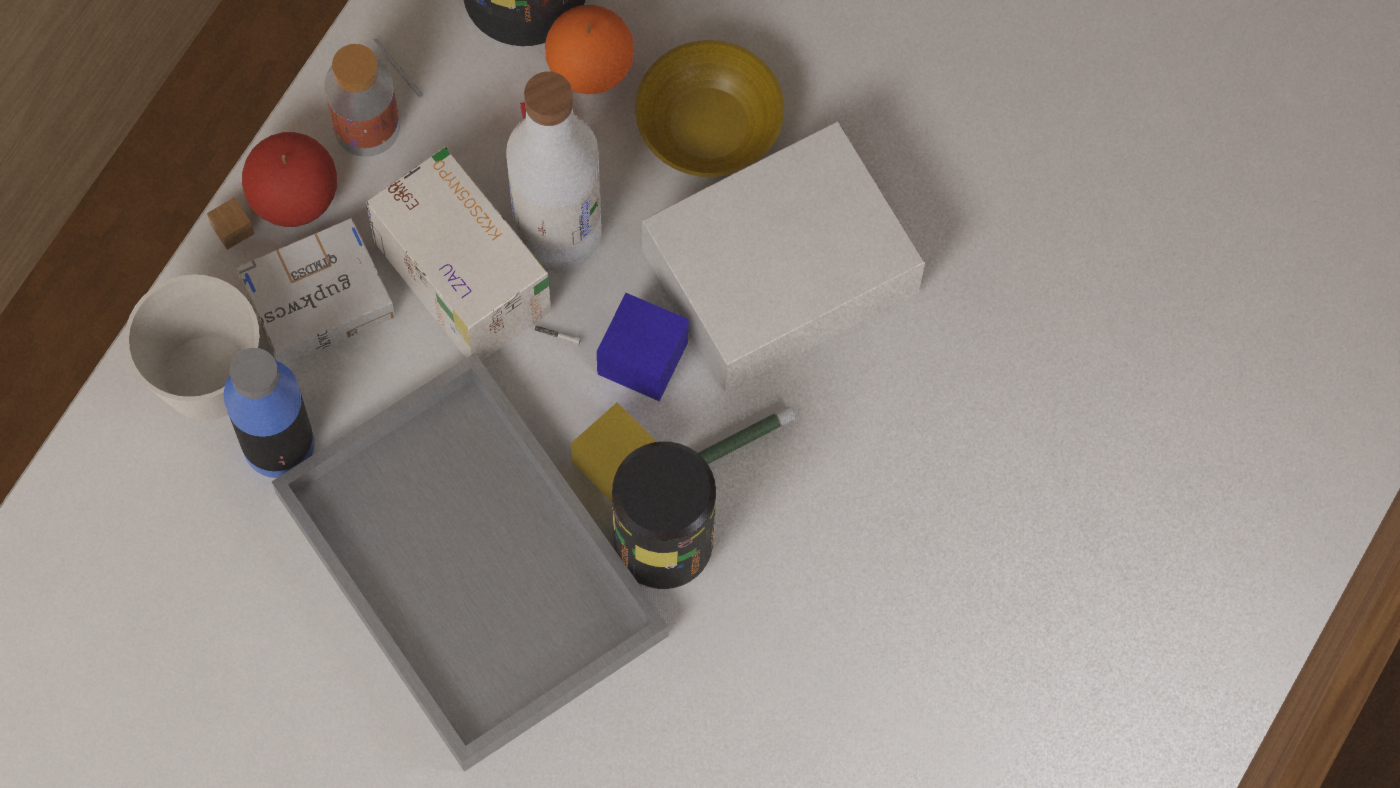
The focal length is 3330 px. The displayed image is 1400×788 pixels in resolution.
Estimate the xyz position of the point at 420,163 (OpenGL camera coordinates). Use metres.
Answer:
(-0.187, 0.155, -2.232)

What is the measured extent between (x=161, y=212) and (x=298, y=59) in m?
0.19

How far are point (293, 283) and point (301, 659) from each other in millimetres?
256

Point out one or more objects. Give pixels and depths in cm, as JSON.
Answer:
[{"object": "box", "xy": [782, 255], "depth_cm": 223.3}, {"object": "block", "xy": [642, 346], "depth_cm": 222.2}]

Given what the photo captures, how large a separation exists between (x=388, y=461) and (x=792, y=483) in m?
0.27

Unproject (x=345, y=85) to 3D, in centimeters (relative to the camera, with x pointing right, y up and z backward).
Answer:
(-23.7, 20.6, -222.3)

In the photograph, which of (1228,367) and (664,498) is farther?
(1228,367)

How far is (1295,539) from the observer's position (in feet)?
7.33

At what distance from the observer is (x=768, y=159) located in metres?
2.26

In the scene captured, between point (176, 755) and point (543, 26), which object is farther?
point (543, 26)

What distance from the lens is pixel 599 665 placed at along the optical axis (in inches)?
85.45

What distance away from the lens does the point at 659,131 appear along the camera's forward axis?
2.31m

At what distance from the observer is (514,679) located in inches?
86.27

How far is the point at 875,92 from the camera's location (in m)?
2.33

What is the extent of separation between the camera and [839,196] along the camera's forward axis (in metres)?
2.25

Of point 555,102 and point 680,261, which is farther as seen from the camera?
point 680,261

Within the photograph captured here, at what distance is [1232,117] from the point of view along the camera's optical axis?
2333mm

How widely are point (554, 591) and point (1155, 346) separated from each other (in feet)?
1.46
